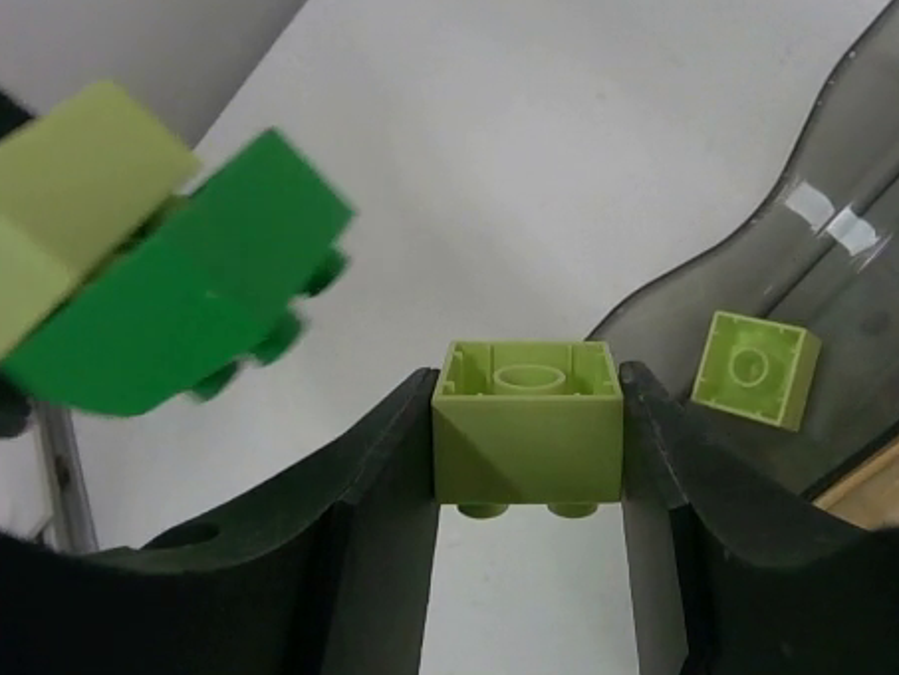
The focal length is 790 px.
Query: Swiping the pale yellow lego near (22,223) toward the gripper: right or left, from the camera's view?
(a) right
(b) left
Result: a
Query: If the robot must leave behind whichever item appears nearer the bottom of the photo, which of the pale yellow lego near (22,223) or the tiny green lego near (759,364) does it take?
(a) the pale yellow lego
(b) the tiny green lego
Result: a
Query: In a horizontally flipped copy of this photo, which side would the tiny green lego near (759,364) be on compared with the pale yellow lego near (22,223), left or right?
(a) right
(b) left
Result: b
